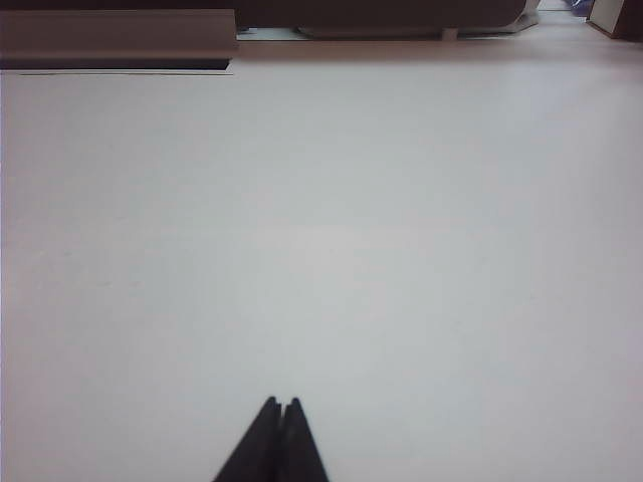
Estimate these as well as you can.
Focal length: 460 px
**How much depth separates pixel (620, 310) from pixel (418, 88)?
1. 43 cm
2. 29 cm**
2

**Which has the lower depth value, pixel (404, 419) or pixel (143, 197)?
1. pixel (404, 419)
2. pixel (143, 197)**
1

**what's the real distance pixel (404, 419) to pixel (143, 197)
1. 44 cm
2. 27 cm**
2

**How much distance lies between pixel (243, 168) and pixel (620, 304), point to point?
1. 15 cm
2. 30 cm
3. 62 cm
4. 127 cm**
2

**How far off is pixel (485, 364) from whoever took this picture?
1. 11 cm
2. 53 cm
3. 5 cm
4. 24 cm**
4

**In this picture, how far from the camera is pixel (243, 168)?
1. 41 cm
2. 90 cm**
1

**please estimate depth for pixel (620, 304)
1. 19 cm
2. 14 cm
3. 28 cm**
3

